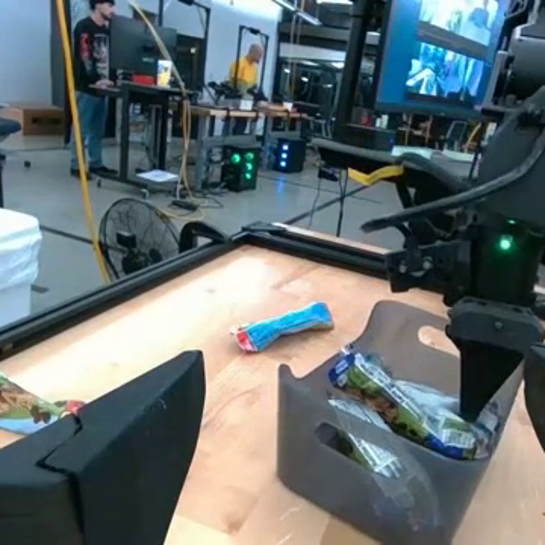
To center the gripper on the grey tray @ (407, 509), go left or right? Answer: Right
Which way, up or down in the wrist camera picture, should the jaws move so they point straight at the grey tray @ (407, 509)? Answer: Down
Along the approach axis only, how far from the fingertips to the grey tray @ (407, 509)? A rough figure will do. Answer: 5 in
